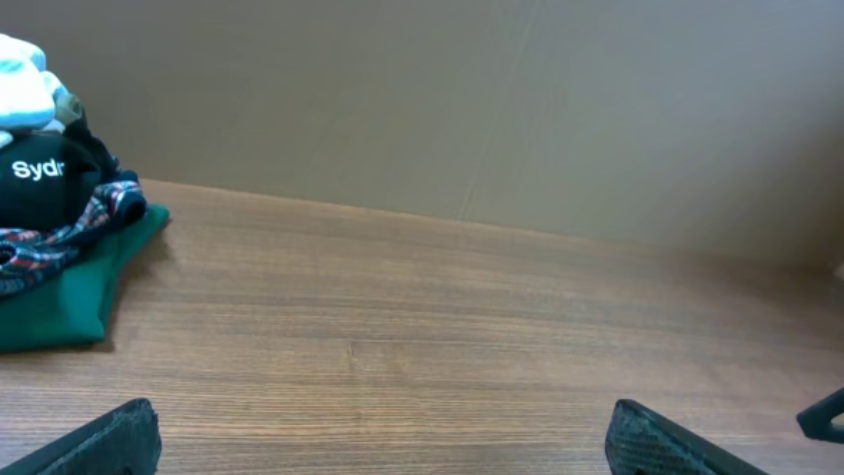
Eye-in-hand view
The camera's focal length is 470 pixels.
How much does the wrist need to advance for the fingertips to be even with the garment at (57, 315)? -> About 18.8 cm, forward only.
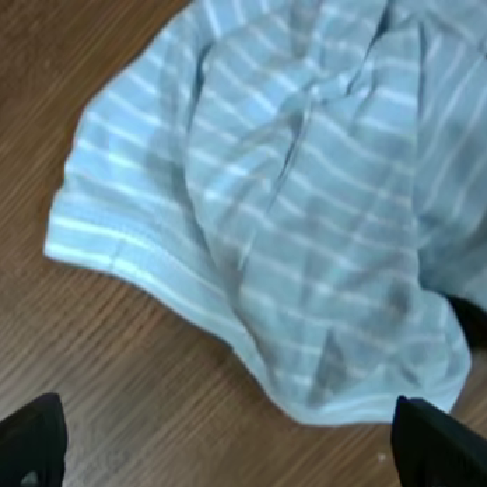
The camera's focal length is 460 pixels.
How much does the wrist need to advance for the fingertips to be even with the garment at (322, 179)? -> About 7.9 cm, forward only.
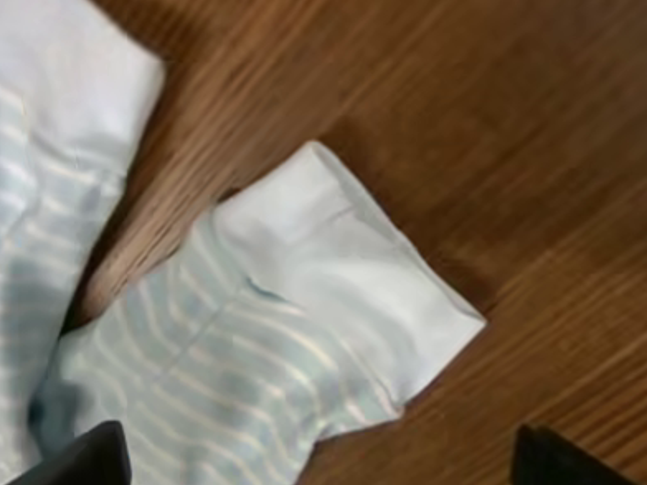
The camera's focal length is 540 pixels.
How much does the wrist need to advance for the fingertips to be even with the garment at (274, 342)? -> About 6.0 cm, forward only.
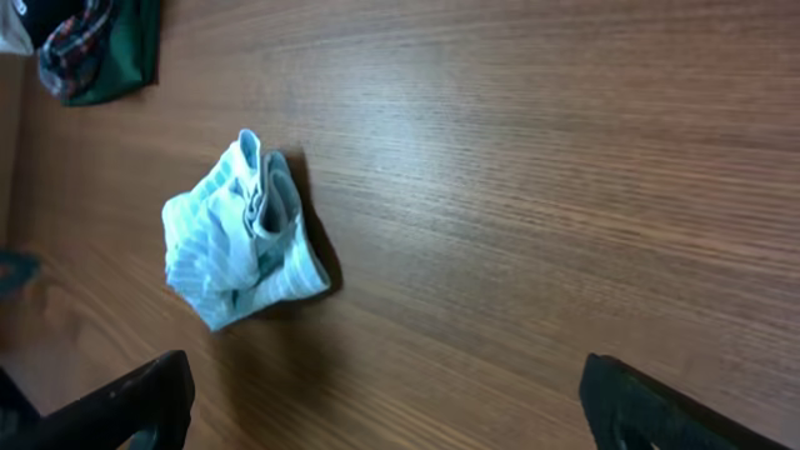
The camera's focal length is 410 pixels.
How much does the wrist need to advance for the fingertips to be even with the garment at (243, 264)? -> About 18.5 cm, forward only.
